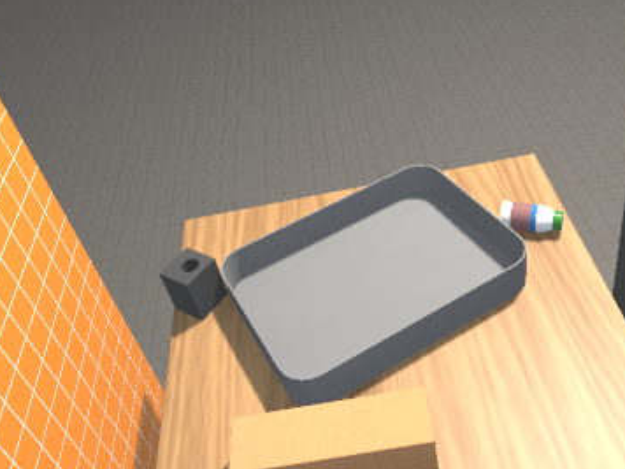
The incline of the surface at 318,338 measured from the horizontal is 0°.
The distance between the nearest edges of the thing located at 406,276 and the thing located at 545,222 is 21 mm.
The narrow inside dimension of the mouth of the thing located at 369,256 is 278 mm.
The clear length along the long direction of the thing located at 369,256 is 383 mm.
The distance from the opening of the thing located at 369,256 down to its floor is 59 mm.
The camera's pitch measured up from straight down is 48°.
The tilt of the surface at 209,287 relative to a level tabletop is 90°.
